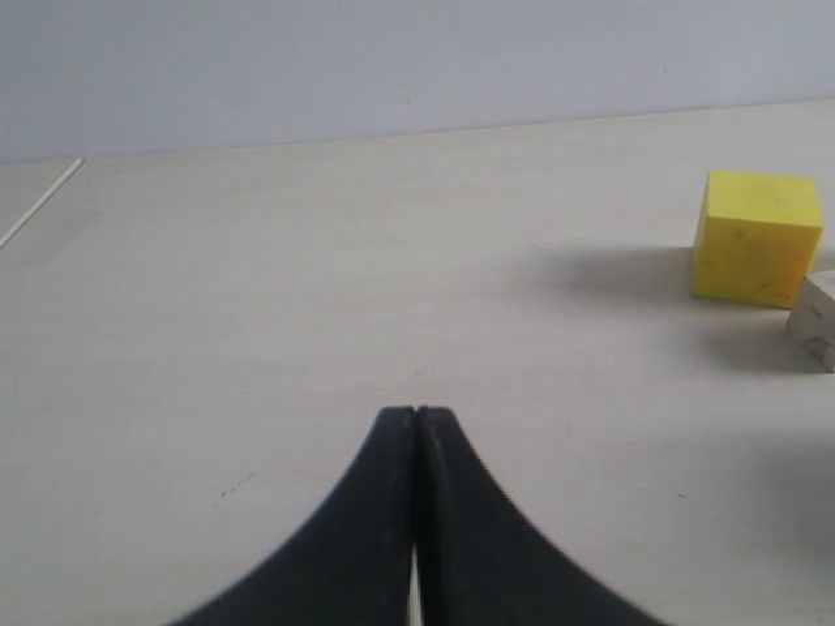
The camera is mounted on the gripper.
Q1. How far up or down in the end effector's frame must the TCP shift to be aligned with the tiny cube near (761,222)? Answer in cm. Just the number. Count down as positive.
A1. 2.4

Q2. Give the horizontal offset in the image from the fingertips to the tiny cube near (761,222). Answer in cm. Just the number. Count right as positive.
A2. 19.4

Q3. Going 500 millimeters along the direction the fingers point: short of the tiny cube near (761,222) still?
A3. no

